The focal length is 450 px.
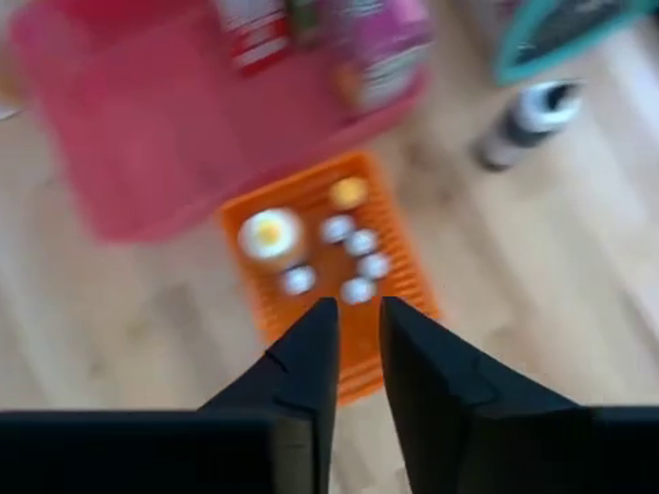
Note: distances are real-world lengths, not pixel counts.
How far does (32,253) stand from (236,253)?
0.187m

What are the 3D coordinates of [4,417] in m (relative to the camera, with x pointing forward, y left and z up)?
(0.035, 0.026, -0.014)

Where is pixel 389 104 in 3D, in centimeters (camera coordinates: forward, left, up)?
(31.3, -4.2, 10.0)

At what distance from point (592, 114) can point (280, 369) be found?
395 millimetres

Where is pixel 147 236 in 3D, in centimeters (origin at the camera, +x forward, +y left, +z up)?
(31.3, 12.8, 0.7)

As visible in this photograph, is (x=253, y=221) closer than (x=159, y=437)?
No

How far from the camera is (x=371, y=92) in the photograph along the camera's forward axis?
0.285m

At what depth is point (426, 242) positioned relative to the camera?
0.355m

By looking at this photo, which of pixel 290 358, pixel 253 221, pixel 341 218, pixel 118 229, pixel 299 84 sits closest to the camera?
pixel 290 358

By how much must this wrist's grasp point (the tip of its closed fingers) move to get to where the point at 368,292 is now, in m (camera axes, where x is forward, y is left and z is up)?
(0.199, -0.017, -0.014)

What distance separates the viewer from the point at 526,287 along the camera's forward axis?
0.351 m

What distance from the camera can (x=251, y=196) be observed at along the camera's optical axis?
0.299 metres

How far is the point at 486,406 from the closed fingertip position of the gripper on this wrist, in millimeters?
53

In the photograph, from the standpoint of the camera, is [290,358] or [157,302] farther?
[157,302]

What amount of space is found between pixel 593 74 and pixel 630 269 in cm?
16.4

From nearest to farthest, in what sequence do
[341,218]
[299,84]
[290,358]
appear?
[290,358]
[341,218]
[299,84]

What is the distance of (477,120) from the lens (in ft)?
1.204

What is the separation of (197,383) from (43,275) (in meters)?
0.151

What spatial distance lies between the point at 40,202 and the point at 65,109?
0.257ft

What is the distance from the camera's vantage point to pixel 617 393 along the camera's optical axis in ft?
1.117

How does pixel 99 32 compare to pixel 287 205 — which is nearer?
pixel 287 205

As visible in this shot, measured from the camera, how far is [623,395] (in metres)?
0.340

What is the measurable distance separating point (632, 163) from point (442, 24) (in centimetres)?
19.4

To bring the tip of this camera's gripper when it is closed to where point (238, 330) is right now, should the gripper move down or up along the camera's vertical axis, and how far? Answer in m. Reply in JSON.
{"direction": "down", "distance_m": 0.047}

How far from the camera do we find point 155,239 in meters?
0.340

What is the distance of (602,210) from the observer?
358 mm

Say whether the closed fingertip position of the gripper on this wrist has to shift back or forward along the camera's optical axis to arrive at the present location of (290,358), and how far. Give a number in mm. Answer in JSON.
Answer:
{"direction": "back", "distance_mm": 37}
